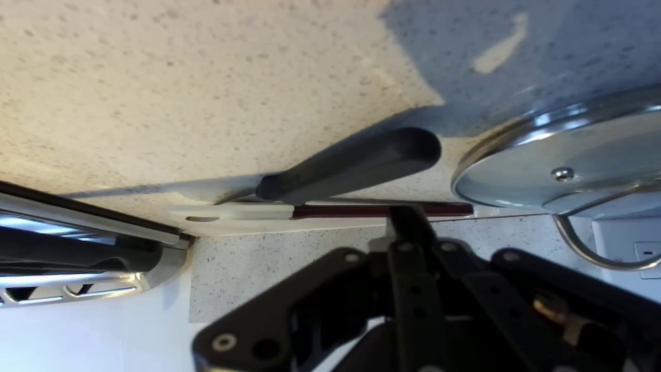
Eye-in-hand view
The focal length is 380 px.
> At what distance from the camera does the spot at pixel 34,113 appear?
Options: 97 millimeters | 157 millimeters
157 millimeters
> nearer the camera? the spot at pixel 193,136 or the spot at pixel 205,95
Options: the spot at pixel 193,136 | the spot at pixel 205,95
the spot at pixel 205,95
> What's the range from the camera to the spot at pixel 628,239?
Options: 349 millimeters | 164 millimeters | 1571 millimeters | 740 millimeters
349 millimeters
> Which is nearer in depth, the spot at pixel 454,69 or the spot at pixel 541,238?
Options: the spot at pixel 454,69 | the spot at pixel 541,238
the spot at pixel 454,69
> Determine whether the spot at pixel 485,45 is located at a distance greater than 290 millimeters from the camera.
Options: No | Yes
No
